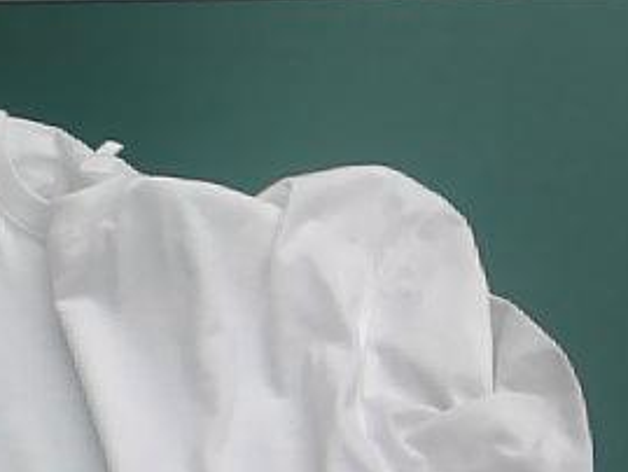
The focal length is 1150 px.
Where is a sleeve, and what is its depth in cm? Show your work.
Pixel: (475, 410)
Opposite edges: (361, 377), (574, 369)
Span in pixels = √((574 - 361)² + (377 - 369)²) = 213 px
True span ≈ 10.3 cm
Distance = focal length · true span / span in pixels = 1150 · 10.3 / 213 = 55.6 cm
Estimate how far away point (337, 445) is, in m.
0.538
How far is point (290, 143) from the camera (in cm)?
68.4
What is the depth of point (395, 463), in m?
0.546
